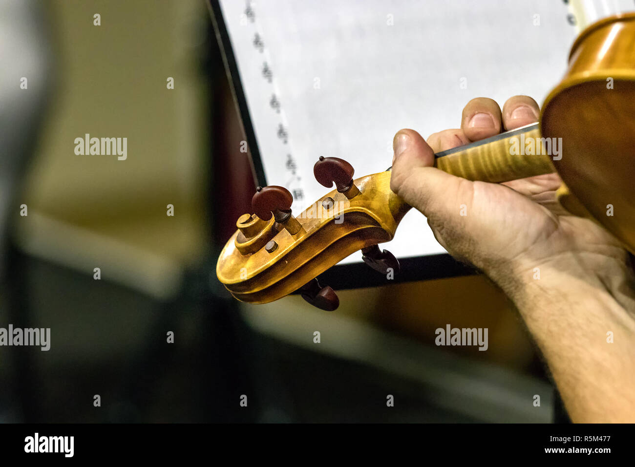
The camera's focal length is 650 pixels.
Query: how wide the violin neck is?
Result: 2.3 cm
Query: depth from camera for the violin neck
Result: 32.1 cm
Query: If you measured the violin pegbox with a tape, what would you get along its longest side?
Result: 11.0 cm
